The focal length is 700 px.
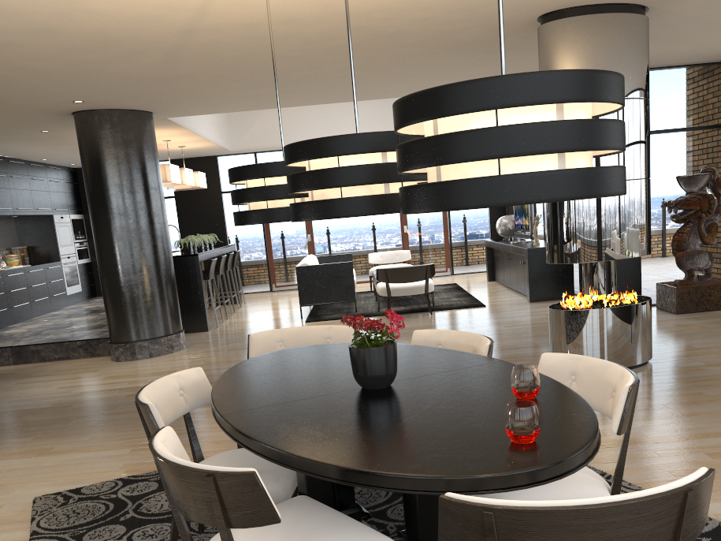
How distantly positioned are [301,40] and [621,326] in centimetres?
331

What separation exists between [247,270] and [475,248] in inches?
182

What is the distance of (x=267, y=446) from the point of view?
2052mm

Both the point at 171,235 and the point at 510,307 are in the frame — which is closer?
the point at 510,307

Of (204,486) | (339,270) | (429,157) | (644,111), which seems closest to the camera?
(429,157)

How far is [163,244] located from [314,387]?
19.2 ft

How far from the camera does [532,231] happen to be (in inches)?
414

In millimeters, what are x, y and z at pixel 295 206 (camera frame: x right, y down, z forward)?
(-221, -217, 2425)

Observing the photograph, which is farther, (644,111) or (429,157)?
(644,111)

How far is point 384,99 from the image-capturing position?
43.6 ft

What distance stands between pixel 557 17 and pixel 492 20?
0.47 m

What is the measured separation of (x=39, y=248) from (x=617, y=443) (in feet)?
37.0

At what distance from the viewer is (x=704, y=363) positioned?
5.51 metres

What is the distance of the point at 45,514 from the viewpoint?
3562 mm

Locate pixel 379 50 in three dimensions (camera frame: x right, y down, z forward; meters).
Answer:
(0.16, -1.83, 6.05)

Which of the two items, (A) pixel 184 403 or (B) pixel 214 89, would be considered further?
(B) pixel 214 89

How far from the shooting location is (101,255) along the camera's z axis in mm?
7792

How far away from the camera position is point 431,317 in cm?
904

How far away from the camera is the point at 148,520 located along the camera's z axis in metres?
3.37

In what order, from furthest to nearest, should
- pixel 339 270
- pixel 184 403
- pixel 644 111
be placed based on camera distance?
pixel 339 270 → pixel 644 111 → pixel 184 403

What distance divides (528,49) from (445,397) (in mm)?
4967

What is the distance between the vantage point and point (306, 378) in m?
2.87

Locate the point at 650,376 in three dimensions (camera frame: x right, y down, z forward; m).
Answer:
(2.22, 0.81, 5.25)
